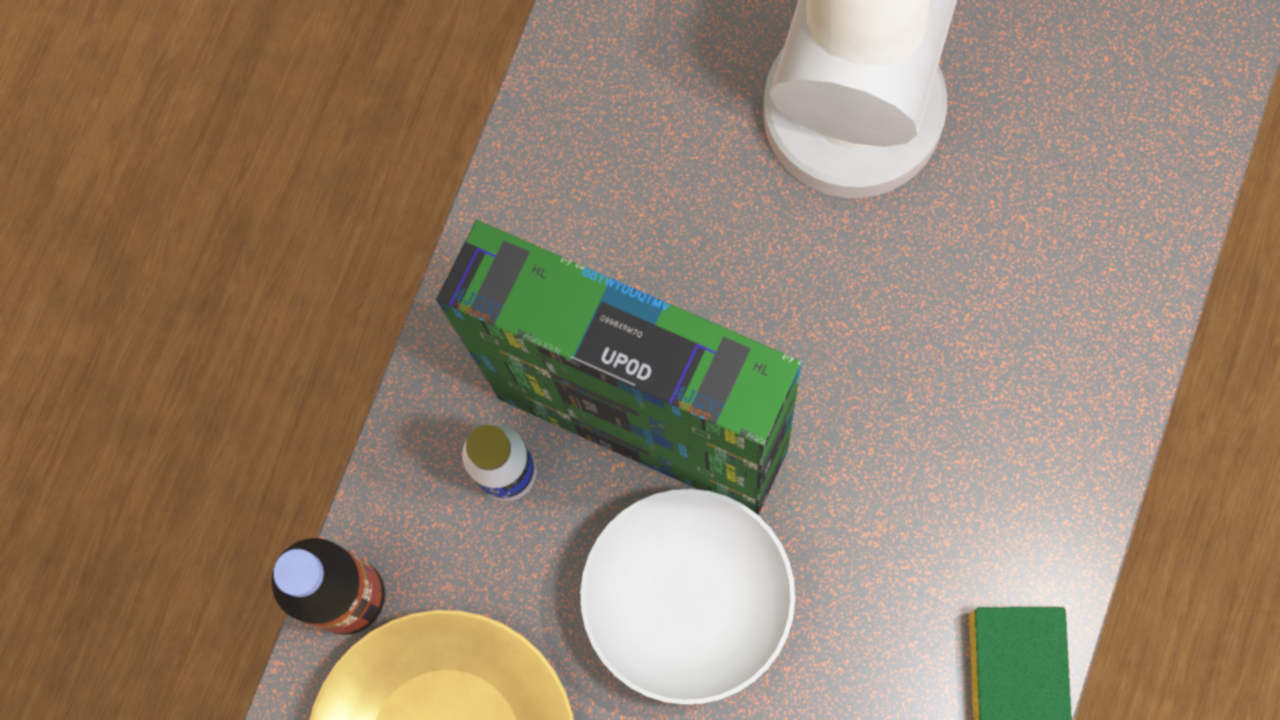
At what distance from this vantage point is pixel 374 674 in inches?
52.10

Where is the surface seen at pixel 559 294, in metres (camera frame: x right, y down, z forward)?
(-0.048, -0.039, 1.085)

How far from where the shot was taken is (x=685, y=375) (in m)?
1.070

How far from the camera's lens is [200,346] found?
237.3 cm

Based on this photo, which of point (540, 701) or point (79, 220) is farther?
point (79, 220)

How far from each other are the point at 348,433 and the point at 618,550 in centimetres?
107.7

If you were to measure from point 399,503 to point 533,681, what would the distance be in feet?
0.555

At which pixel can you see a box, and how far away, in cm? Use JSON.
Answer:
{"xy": [623, 366], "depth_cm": 107.3}

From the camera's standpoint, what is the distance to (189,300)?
2388 millimetres

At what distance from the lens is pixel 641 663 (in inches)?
51.50

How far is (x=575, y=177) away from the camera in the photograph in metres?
1.413

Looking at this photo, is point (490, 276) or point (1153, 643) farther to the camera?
point (1153, 643)

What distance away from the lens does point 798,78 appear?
1223mm

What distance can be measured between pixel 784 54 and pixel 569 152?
22.9 centimetres

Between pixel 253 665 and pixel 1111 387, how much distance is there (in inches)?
50.96

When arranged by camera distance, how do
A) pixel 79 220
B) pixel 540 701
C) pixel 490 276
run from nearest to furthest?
pixel 490 276, pixel 540 701, pixel 79 220

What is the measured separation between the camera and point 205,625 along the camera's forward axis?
229.1 cm

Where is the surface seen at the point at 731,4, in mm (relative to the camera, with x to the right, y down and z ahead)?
(72, -280, 1438)
